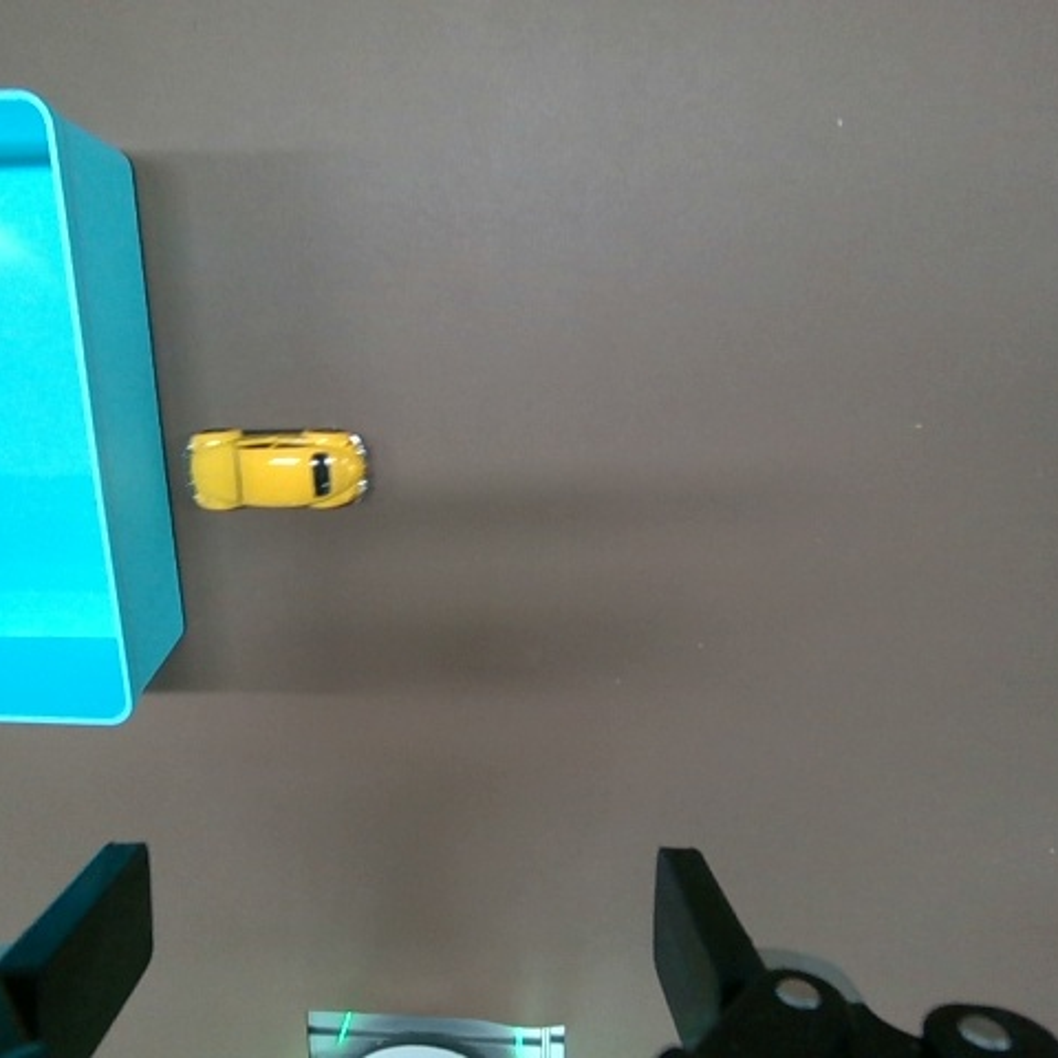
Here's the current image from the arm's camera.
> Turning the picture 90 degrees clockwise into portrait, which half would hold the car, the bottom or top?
top
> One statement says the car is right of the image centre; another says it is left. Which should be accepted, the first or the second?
the second
